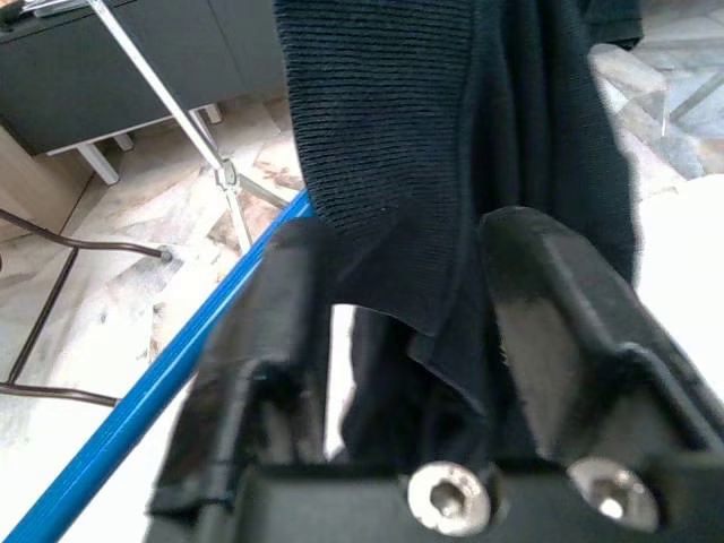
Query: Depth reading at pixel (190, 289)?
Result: 1.063 m
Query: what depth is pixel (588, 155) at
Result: 0.124 m
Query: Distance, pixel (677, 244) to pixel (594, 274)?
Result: 0.990 m
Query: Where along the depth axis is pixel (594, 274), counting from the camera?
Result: 0.066 m
